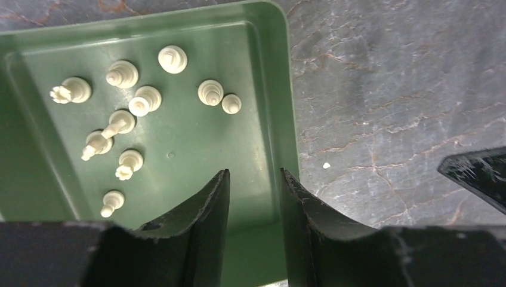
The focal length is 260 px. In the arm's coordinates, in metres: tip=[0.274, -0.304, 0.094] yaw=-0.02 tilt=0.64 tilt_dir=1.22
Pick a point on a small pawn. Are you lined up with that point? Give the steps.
Small pawn: at (113, 200)
Going straight down, the gripper lands at: (232, 140)
Offset right in the image ≈ -0.099 m
Offset up in the image ≈ -0.043 m
Image right, in the arm's axes = (cos(yaw), sin(yaw)) = (cos(-0.02), sin(-0.02)) = (1.000, -0.020)
Image up, in the arm's axes = (-sin(yaw), cos(yaw)) = (0.020, 1.000)
Move = offset right · image right + offset up · image up = -0.099 · (1.000, -0.020) + (-0.043) · (0.020, 1.000) = (-0.100, -0.041) m
New position = tip + move = (0.274, -0.304) + (-0.100, -0.041) = (0.174, -0.345) m
Length of the move = √((-0.100)² + (-0.041)²) = 0.108 m
Lined up (within 0.02 m)? 0.108 ≥ 0.02, so no
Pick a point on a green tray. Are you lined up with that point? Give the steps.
Green tray: at (194, 140)
Going straight down, the gripper lands at: (232, 140)
Offset right in the image ≈ -0.032 m
Offset up in the image ≈ 0.001 m
Image right, in the arm's axes = (cos(yaw), sin(yaw)) = (cos(-0.02), sin(-0.02)) = (1.000, -0.020)
Image up, in the arm's axes = (-sin(yaw), cos(yaw)) = (0.020, 1.000)
Move = offset right · image right + offset up · image up = -0.032 · (1.000, -0.020) + 0.001 · (0.020, 1.000) = (-0.032, 0.002) m
New position = tip + move = (0.274, -0.304) + (-0.032, 0.002) = (0.242, -0.302) m
Length of the move = √((-0.032)² + 0.002²) = 0.032 m
Lined up (within 0.02 m)? 0.032 ≥ 0.02, so no
